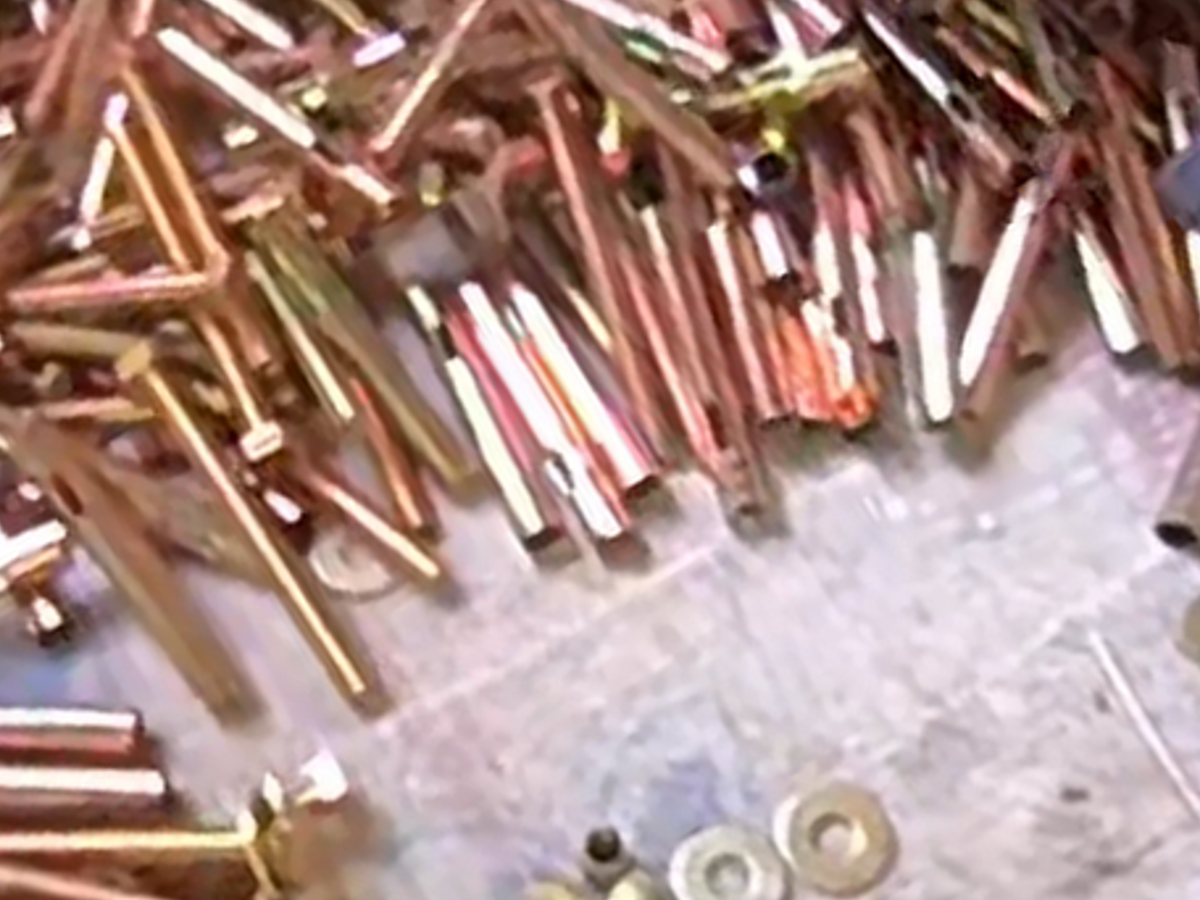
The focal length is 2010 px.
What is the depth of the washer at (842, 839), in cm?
45.6
